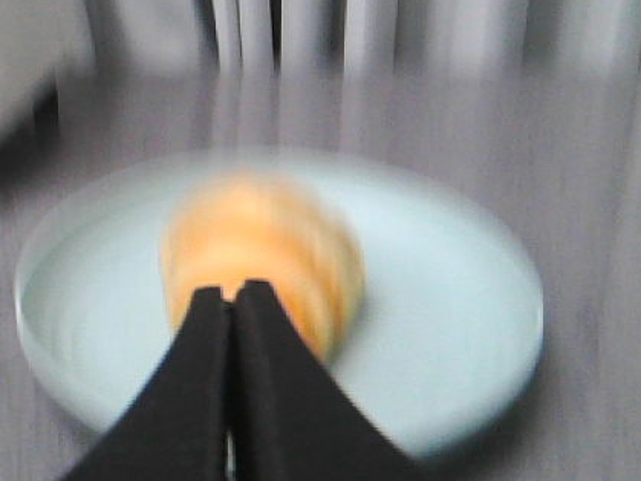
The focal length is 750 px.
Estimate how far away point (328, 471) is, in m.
0.067
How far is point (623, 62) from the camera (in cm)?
67.2
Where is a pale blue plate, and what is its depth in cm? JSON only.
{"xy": [441, 350], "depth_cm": 28.4}
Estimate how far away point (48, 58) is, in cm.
50.1
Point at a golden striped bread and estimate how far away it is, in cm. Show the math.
Location: (248, 227)
Endpoints: (165, 239), (362, 281)
Apparent size = sqrt((362 - 165)^2 + (281 - 239)^2) = 201 px
Actual size: about 8.0 cm
Distance from the camera = focal length * actual size / apparent size = 750 * 8.0 / 201 = 29.9 cm
